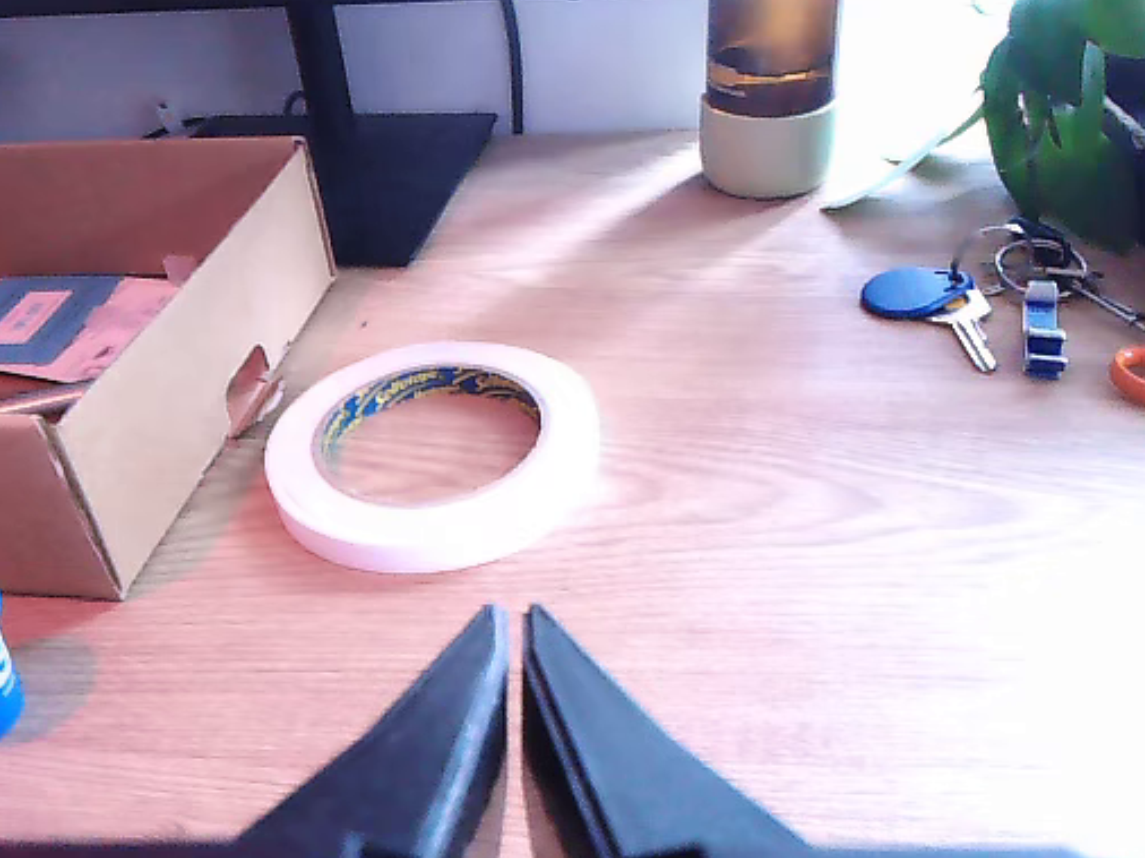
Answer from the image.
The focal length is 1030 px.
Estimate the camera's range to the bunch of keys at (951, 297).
15.5 inches

